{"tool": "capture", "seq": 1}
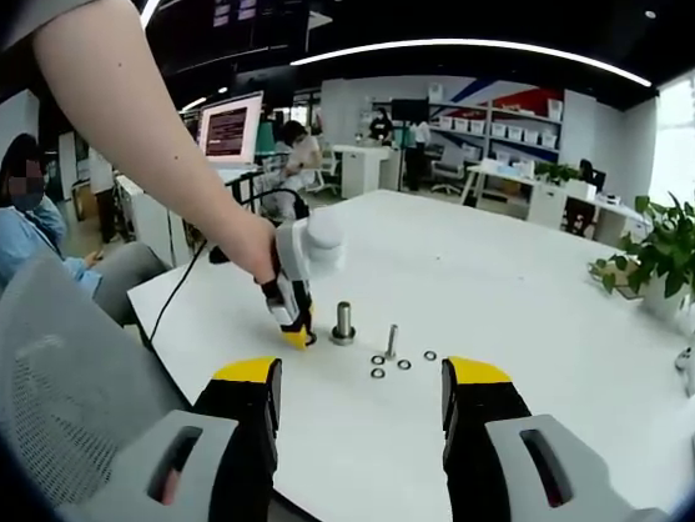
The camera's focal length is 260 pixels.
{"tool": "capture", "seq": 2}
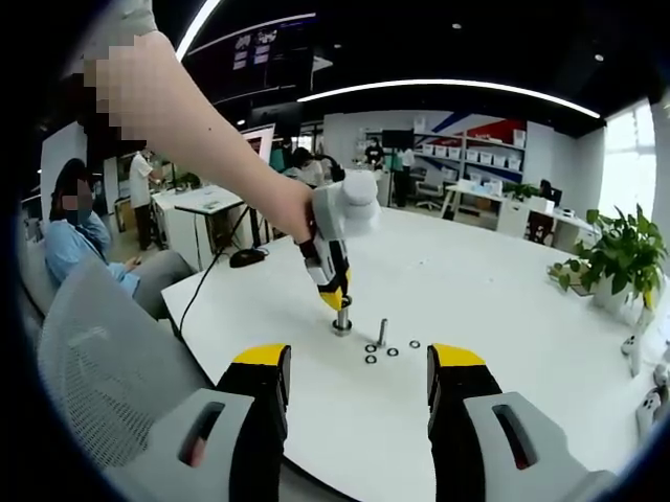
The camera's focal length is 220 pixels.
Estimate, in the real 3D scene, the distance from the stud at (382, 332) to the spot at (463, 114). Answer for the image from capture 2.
588.5 centimeters
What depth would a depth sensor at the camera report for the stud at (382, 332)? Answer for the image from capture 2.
33.7 centimeters
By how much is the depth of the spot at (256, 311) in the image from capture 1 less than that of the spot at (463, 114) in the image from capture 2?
380.9 centimeters
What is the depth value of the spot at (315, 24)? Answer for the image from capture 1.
222.0 centimeters
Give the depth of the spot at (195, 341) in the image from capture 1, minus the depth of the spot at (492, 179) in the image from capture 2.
-389.2 centimeters
